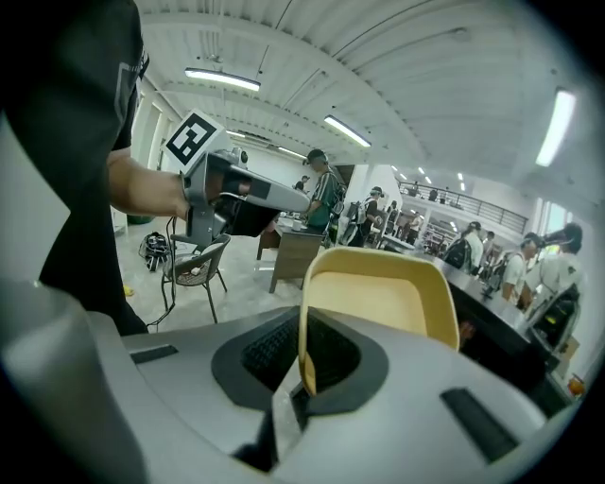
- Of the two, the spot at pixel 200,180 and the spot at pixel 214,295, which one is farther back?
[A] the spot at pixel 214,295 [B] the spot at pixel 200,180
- A
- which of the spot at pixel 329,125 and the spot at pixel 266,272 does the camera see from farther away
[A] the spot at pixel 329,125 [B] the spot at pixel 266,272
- A
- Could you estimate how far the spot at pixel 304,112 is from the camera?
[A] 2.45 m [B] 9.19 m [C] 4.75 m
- A
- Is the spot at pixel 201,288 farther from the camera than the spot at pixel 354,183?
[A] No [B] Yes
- A
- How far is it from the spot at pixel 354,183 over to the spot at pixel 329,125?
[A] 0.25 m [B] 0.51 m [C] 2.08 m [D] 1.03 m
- C
